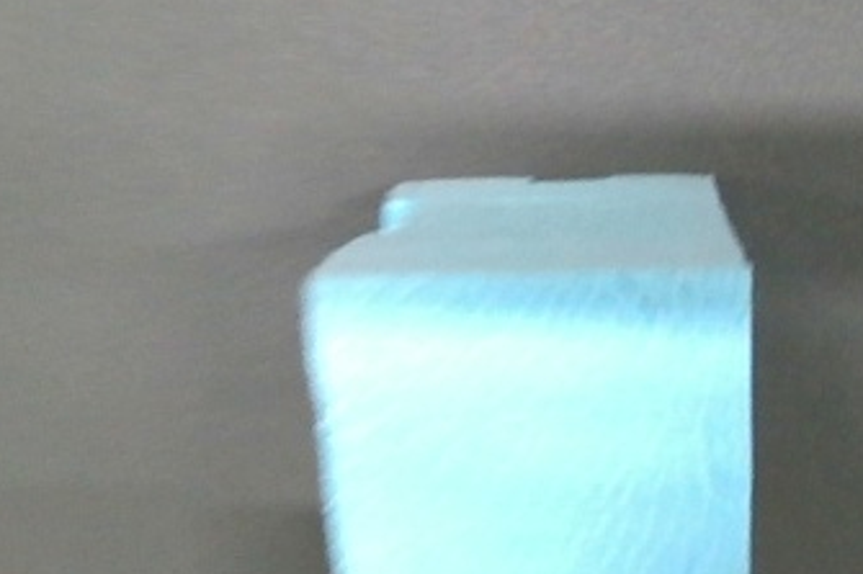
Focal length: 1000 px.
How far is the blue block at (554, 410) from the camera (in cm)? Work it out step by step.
True size ≈ 5.5 cm
Opposite edges: (315, 410), (750, 410)
Size in the image = 750 - 315 = 435 px
Distance from the camera = focal length × true size / size in the image = 1000 × 5.5 / 435 = 12.6 cm
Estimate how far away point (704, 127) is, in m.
0.179
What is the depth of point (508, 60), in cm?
17.6
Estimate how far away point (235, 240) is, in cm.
18.8
